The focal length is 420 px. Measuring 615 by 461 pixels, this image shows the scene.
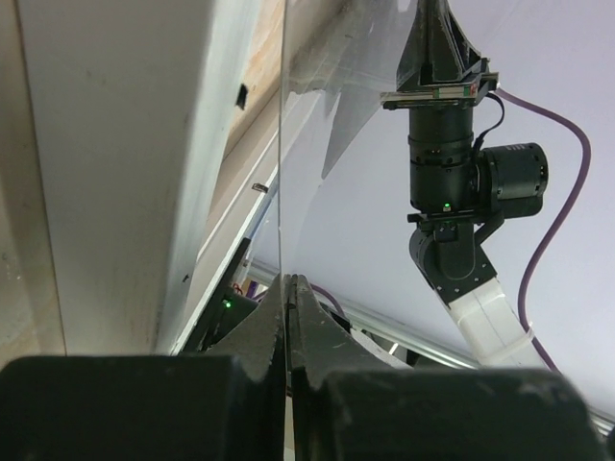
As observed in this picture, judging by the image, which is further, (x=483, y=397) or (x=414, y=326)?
(x=414, y=326)

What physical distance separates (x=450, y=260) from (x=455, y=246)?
0.048 ft

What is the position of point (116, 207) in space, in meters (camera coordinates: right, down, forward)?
(-0.032, -0.004, 0.068)

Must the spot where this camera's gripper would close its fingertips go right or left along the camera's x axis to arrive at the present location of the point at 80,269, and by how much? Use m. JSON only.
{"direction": "left", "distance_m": 0.040}

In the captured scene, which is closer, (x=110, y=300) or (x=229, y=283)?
(x=110, y=300)

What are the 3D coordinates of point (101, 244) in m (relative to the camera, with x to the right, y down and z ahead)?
(-0.039, 0.003, 0.076)

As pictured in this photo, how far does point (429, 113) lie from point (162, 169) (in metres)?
0.351

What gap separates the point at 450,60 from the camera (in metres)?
0.332

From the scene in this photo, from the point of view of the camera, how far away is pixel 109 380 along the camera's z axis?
0.104ft

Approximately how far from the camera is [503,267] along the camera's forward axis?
70.1 centimetres

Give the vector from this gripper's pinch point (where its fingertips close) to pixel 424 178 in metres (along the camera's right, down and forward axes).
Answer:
(0.118, -0.069, 0.253)

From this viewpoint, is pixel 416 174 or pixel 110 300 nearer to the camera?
pixel 110 300

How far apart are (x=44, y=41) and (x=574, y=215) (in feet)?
2.340

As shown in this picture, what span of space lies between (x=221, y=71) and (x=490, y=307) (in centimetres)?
42.7

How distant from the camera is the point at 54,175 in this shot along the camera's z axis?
6.6 centimetres

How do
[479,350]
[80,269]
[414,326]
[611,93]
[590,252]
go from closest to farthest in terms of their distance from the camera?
[80,269] < [479,350] < [611,93] < [590,252] < [414,326]

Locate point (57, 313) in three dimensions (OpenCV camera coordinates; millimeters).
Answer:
(-60, 20, 96)

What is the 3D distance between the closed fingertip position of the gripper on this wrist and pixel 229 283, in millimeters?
328

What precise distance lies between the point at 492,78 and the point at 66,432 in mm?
431

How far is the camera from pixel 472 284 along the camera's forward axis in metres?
0.416

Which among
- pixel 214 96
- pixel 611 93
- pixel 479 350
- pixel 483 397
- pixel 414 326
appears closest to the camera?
pixel 483 397

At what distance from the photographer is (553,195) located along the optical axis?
0.605 m

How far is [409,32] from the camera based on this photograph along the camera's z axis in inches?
13.33

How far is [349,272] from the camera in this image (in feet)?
2.645

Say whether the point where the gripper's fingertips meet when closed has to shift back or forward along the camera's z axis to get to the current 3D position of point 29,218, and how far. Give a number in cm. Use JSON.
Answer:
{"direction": "back", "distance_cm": 7.9}

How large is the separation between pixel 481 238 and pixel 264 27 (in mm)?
318

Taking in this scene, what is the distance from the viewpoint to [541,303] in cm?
74.4
